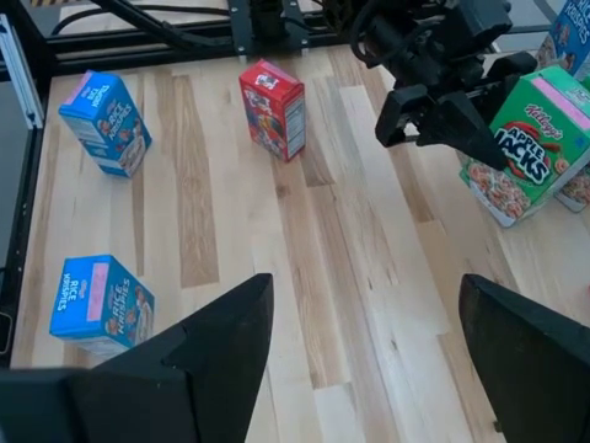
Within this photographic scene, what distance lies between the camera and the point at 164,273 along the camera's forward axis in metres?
0.52

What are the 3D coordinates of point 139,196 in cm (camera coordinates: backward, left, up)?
(-57.3, 21.4, 3.5)

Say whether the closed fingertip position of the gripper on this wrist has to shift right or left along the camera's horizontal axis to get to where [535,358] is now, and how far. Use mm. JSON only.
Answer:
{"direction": "right", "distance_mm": 23}

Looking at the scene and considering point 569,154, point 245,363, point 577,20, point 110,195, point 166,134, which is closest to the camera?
point 245,363

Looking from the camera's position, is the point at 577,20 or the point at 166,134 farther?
the point at 166,134

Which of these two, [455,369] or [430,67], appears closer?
[430,67]

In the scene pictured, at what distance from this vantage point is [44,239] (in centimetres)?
54.4

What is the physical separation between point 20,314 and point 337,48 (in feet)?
2.03

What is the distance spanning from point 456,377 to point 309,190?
1.005ft

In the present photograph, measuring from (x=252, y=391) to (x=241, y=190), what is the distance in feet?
1.62

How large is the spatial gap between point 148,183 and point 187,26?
1.053ft

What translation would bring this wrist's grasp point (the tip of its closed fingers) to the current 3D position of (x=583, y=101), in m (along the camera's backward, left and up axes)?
(-0.164, -0.190, 0.108)

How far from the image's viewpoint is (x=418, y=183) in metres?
0.57

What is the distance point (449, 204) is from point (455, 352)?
0.673 ft

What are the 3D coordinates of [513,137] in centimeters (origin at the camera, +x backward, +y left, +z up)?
(-31.3, -18.1, 7.0)

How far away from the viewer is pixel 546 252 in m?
0.35

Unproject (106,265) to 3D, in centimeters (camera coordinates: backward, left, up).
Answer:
(-38.8, 17.5, -4.1)

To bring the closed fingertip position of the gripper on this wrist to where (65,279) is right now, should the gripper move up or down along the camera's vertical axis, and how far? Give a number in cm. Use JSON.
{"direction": "down", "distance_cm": 3.4}

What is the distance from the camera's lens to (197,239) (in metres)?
0.54

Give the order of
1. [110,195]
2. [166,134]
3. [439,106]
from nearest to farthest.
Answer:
[439,106]
[110,195]
[166,134]

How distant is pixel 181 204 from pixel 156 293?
0.13 m

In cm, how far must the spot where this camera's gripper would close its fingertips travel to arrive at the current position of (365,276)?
40.4

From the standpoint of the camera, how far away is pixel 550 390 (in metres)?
0.07

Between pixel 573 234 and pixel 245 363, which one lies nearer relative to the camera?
pixel 245 363

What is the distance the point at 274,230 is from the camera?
0.54m

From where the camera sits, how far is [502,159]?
1.063 ft

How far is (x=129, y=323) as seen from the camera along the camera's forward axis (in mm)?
421
